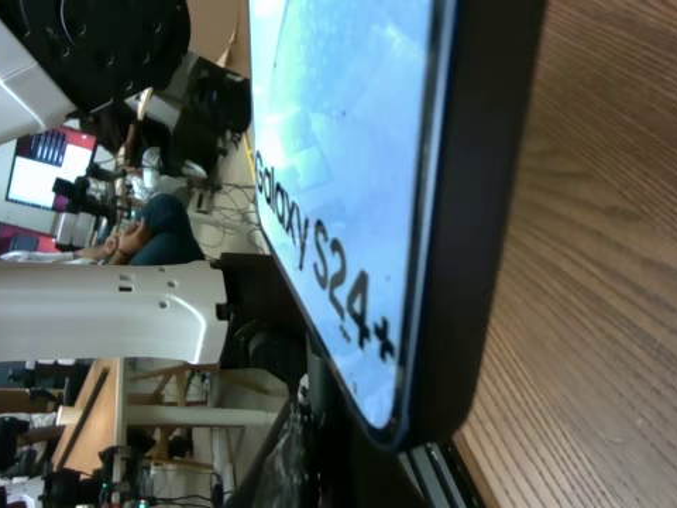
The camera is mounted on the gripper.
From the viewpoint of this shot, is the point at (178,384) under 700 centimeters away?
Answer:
yes
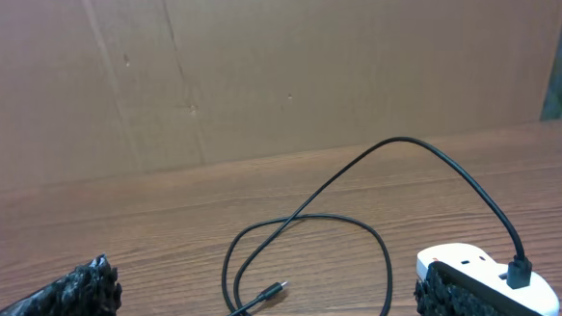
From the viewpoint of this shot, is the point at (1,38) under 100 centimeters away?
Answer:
yes
